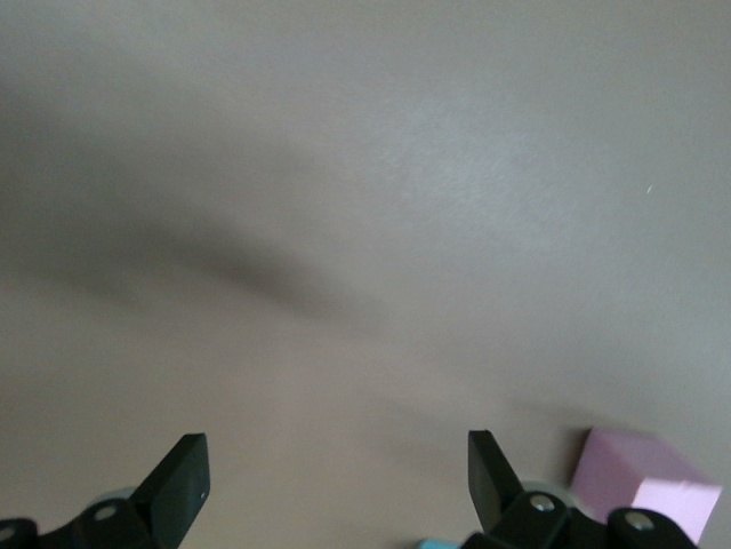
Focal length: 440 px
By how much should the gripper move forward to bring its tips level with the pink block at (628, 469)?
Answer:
Roughly 12.6cm.
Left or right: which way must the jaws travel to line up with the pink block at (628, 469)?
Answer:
Right.
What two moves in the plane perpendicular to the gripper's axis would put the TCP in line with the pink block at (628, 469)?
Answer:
19.1cm to the right and 8.8cm down.
